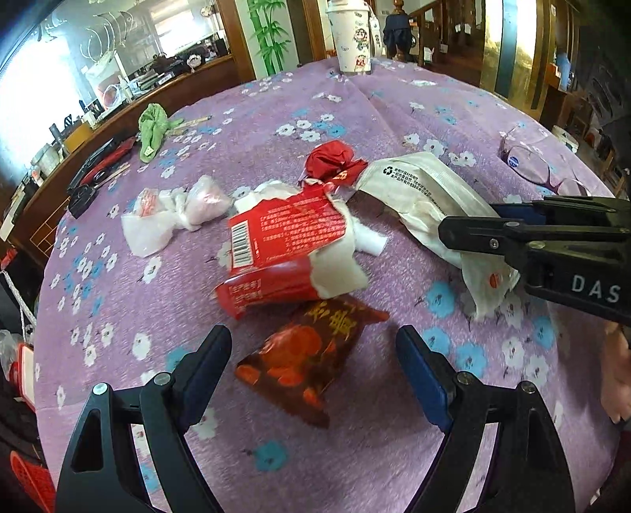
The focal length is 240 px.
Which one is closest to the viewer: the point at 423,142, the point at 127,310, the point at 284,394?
the point at 284,394

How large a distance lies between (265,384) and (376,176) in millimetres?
131

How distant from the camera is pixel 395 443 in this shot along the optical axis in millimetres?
91

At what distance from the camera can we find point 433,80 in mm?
341

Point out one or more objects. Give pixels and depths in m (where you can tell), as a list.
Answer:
- white plastic wad (173,217): 0.172 m
- red basket (31,477)
- crumpled red wrapper (331,160): 0.159 m
- dark red foil wrapper (311,355): 0.096 m
- purple flowered tablecloth (394,110): 0.263 m

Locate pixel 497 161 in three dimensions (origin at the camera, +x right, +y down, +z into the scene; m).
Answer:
(0.196, -0.108, 0.188)

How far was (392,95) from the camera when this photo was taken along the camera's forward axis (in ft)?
0.972

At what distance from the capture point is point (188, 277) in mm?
165

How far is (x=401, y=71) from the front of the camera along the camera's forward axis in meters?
0.383

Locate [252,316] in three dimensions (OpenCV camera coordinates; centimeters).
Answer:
(-3.7, 3.3, 14.1)

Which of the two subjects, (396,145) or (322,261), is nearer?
(322,261)

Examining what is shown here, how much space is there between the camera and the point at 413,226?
14.2 centimetres

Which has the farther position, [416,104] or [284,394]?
[416,104]

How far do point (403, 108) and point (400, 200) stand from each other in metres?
0.225

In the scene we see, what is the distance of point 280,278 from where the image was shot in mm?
106

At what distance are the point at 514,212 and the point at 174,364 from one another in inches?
9.19

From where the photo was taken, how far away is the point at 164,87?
17.43 inches

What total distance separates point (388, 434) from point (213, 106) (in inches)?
22.51
